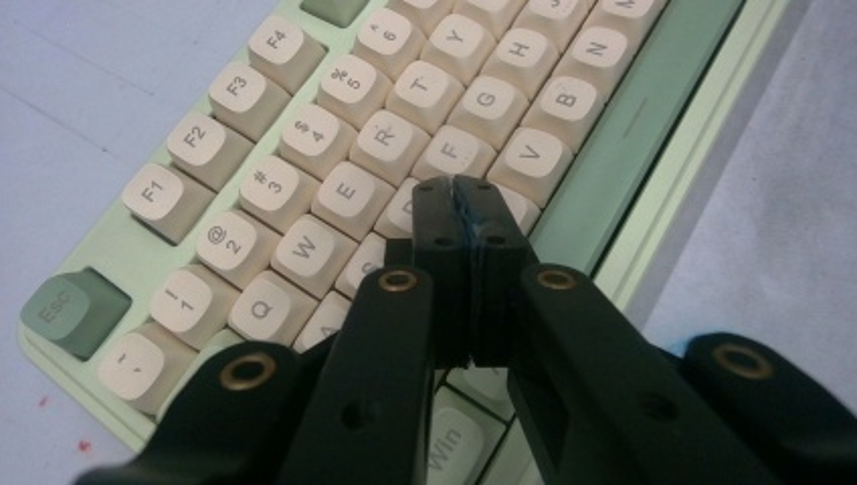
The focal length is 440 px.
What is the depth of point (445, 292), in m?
0.090
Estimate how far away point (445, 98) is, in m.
0.157
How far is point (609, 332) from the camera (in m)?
0.067
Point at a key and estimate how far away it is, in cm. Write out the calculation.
Position in the image: (385, 138)
Edge pixels: (371, 171), (404, 120)
Apparent span = sqrt((404 - 371)^2 + (171 - 120)^2) = 61 px
Real span: about 2.2 cm
Depth = focal length * real span / apparent span = 440 * 2.2 / 61 = 15.9 cm
